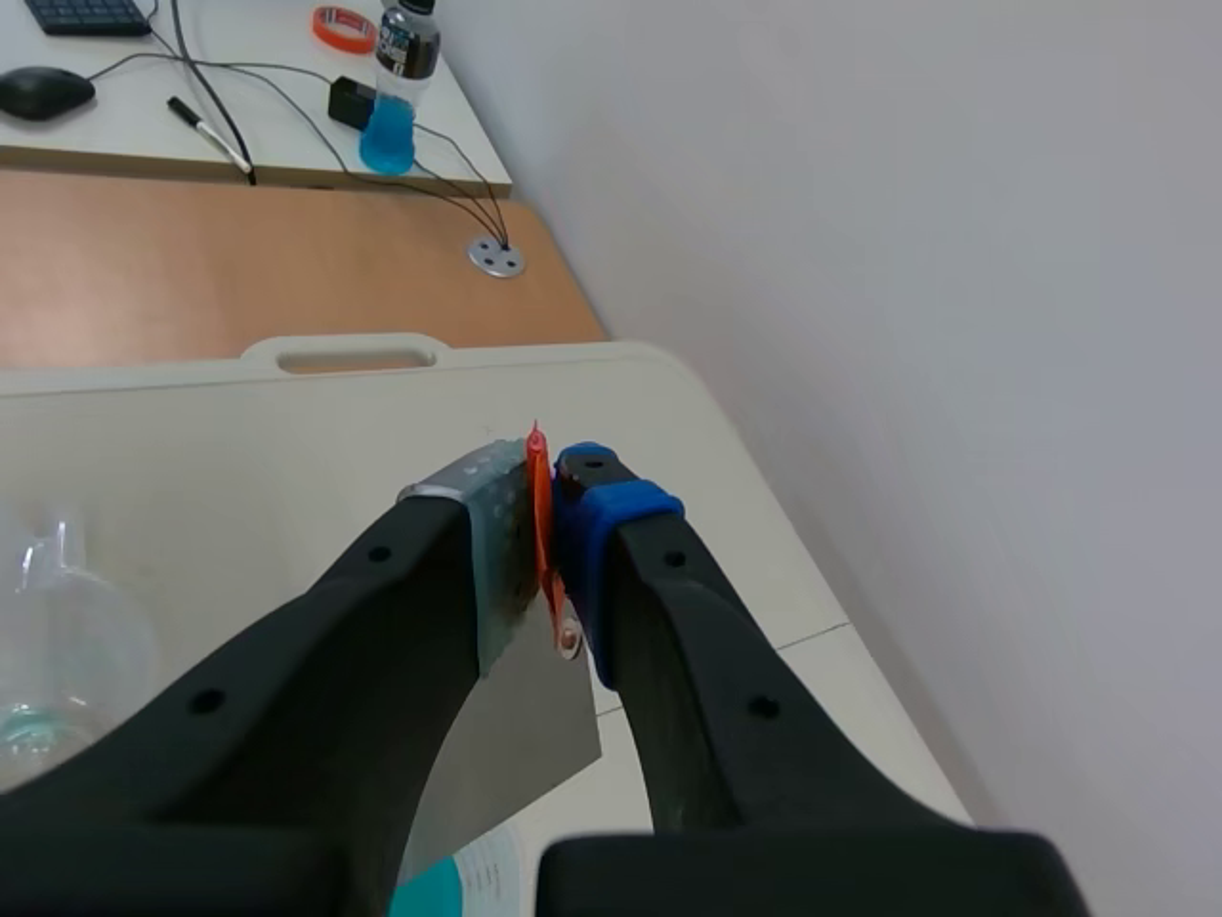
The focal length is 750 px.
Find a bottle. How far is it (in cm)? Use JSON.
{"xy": [409, 39], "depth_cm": 82.7}
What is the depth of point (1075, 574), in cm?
53.2
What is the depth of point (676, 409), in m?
0.580
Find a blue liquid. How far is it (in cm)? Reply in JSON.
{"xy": [388, 144], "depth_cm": 93.8}
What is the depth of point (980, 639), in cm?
59.8
